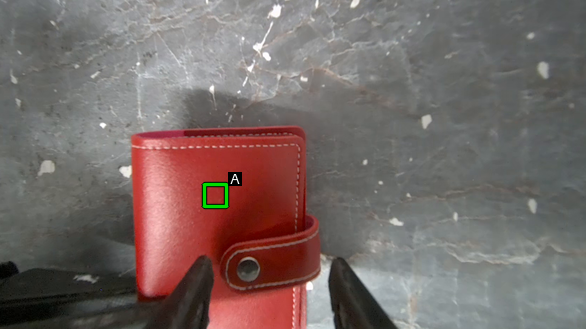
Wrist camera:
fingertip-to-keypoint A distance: 0.034 meters.
